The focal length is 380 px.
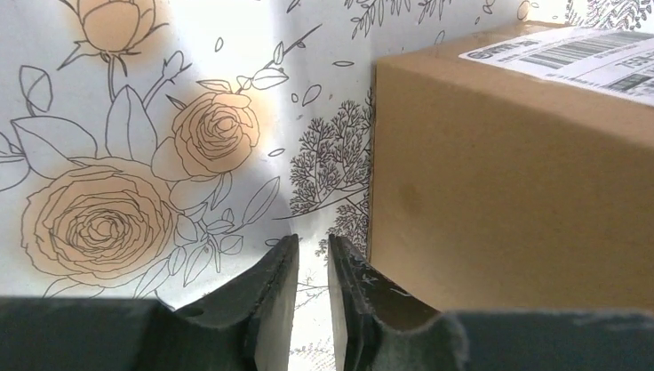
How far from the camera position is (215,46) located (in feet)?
0.33

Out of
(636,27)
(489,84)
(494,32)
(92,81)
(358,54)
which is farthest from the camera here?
(636,27)

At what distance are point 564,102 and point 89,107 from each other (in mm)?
117

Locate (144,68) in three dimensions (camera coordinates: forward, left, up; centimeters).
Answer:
(9.4, 4.5, 2.9)

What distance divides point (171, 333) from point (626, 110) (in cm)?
10.7

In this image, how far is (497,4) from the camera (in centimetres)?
16.0

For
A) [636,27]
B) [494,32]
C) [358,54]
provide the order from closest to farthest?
[358,54] < [494,32] < [636,27]

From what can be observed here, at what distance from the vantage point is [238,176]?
12.4cm

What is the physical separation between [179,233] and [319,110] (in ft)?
0.20

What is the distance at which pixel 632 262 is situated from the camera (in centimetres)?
8.7

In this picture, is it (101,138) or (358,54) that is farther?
(358,54)

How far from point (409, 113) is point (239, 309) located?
8.7 cm

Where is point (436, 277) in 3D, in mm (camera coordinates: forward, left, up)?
(149, -43, -36)

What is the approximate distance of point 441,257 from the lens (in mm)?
142

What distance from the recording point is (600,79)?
0.361 feet

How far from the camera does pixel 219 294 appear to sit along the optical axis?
3.34 inches

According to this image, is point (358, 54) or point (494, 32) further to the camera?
point (494, 32)

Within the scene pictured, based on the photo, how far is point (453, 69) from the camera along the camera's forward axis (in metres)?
0.12

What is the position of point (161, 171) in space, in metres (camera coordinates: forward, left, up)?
(0.108, 0.047, 0.004)

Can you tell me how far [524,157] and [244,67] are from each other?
0.262ft

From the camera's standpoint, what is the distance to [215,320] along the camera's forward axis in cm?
6.7

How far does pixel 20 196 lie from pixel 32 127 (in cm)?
1.8

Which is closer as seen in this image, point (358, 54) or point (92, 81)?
point (92, 81)
